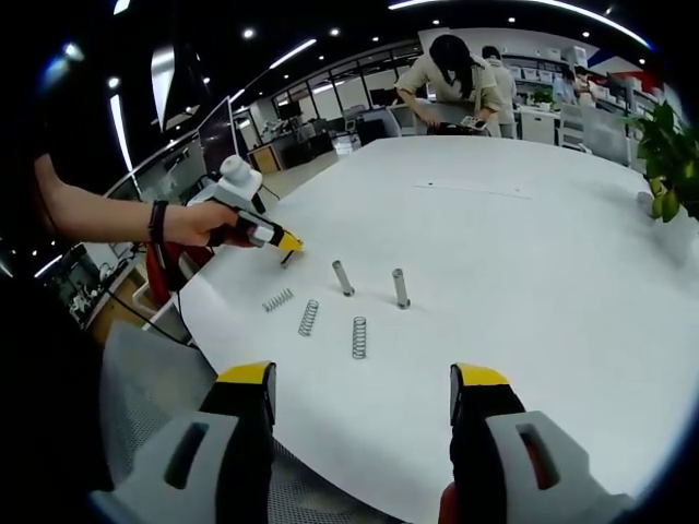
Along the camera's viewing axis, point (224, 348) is 12.2 inches out.
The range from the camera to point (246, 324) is 13.4 inches.
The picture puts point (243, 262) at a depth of 19.6 inches.
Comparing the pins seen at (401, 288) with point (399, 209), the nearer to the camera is the pins seen at (401, 288).
